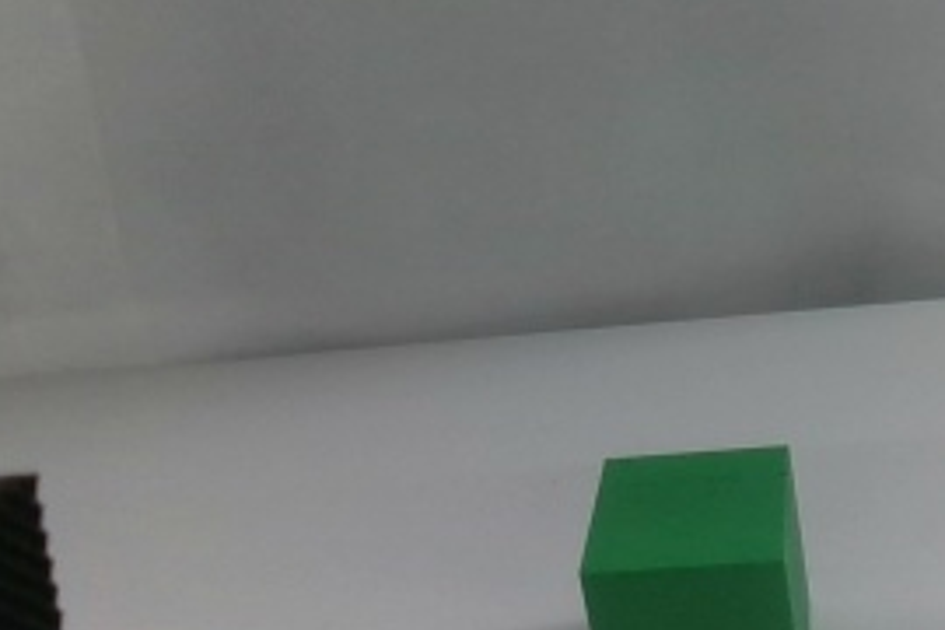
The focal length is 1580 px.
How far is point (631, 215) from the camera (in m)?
0.607
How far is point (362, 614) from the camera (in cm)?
46.4
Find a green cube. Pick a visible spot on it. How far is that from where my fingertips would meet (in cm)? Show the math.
Where the fingertips would meet: pixel (732, 592), depth ≈ 11.9 cm
Green cube: pixel (694, 561), depth ≈ 37.1 cm
Ahead = object depth − fingertip depth = 37.1 − 11.9 = 25.2 cm
Right of the fingertips ≈ 0.7 cm
Down from the fingertips ≈ 6.1 cm
Total distance = √(ahead² + right² + down²) = √(25.2² + 0.7² + 6.1²) = 25.9 cm
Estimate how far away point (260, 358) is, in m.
0.633
